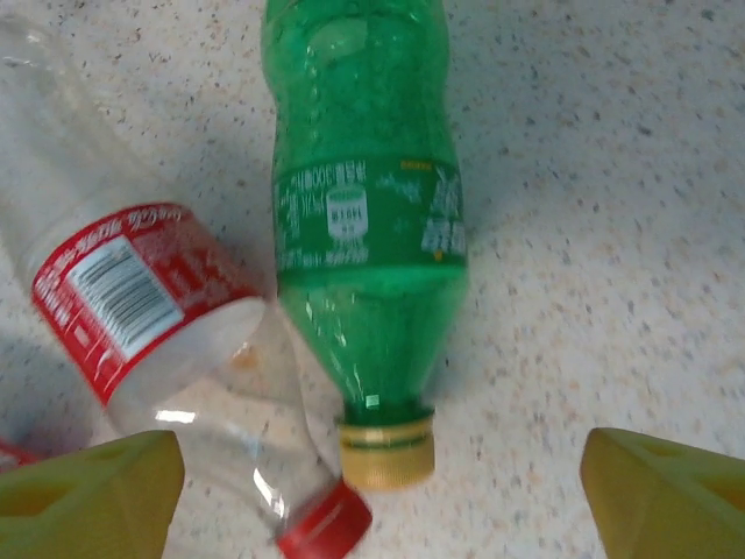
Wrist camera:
Tap the white bottle @ (148,305) on its side nearest the green bottle @ (370,232). Does it scoot left or right as the camera sees it?
Answer:
left
If you cut the picture in two and binned the half with the white bottle @ (148,305), which half, right or left, did you bin?
Answer:
left
